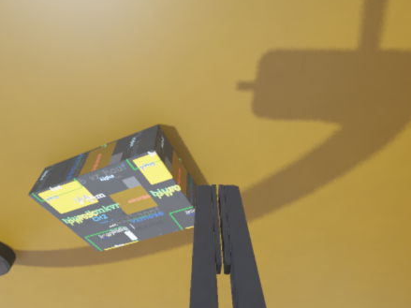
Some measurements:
From the lens, the box located at 120,191 is about 0.26 meters away.
Of the point at 210,8 and the point at 14,95, the more remote from the camera is the point at 14,95.
From the point at 14,95 to the box located at 120,191 it is 0.13 meters.
From where the picture was taken, the point at 214,40 is about 0.21 meters away.
The camera is separated from the point at 360,300 by 0.54 meters.
The distance between the camera and the point at 221,107 comes out to 0.25 meters.
The point at 61,76 lies at roughly 0.23 meters from the camera.
From the look of it, the point at 191,132 is 0.27 meters from the camera.
